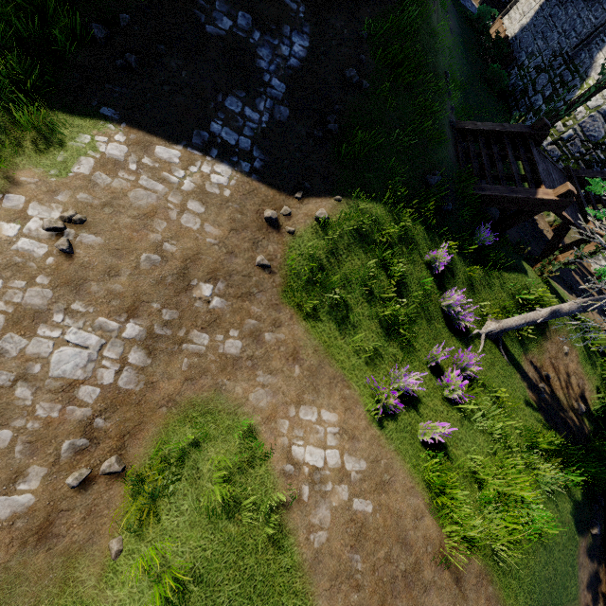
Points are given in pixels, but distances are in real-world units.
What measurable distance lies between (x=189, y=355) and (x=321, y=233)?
3.62 meters

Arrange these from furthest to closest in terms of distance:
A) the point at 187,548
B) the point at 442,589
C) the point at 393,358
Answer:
the point at 393,358 > the point at 442,589 > the point at 187,548

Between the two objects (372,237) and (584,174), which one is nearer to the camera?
(372,237)

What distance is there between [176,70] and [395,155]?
500cm

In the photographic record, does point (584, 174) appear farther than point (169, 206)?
Yes

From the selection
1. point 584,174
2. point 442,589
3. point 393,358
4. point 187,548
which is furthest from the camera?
point 584,174

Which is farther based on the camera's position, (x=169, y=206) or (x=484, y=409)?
(x=484, y=409)

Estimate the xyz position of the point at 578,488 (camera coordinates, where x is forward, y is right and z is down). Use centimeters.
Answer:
(750, 681, 458)

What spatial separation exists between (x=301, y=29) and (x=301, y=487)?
9.25 metres

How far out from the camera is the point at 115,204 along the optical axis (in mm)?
4918

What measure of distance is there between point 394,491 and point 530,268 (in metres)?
8.59

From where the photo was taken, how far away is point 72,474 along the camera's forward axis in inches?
150

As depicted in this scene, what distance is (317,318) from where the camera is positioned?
619 cm

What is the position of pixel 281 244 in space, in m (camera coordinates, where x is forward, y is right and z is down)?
(6.25, -0.44, -1.20)

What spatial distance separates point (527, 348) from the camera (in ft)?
29.1

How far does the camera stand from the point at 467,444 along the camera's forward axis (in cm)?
616

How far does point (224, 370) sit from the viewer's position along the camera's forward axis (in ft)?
16.3

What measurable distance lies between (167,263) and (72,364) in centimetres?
194

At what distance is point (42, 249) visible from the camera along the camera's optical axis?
14.3 feet

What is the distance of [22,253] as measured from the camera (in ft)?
13.9

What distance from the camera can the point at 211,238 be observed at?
5.46 meters

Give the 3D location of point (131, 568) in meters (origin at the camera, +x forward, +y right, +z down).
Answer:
(3.50, -1.99, 3.07)

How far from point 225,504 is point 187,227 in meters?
4.29
